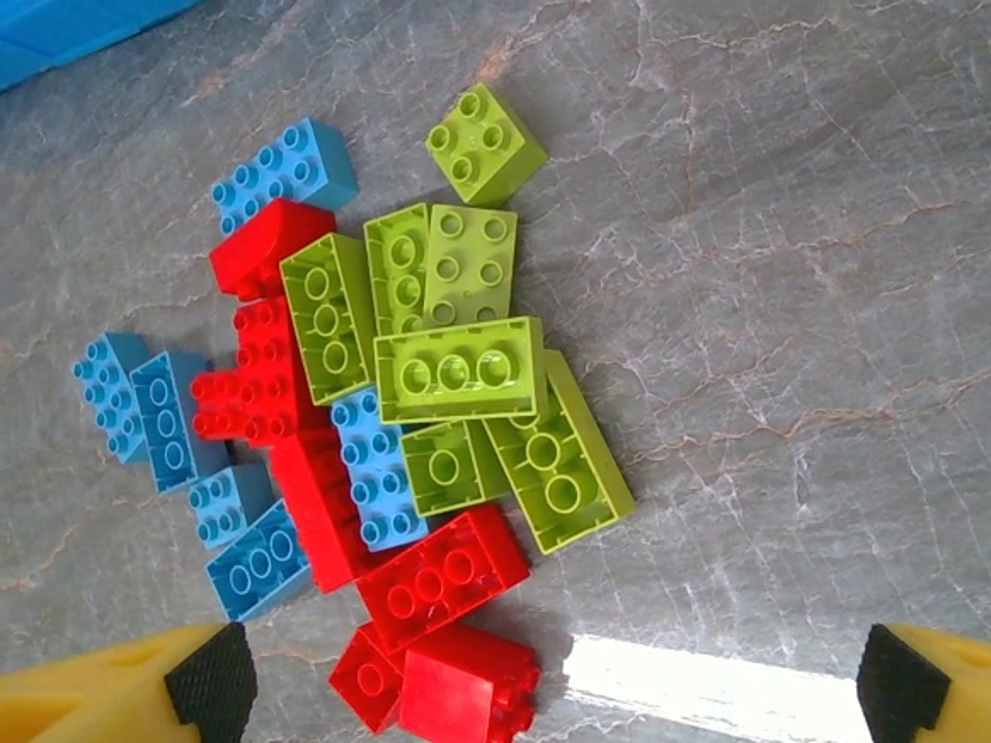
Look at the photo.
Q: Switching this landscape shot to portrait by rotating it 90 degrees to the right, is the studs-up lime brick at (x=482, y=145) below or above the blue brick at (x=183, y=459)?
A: Below
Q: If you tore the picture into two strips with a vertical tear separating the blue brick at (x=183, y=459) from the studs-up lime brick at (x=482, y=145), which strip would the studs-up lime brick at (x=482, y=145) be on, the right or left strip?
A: Right
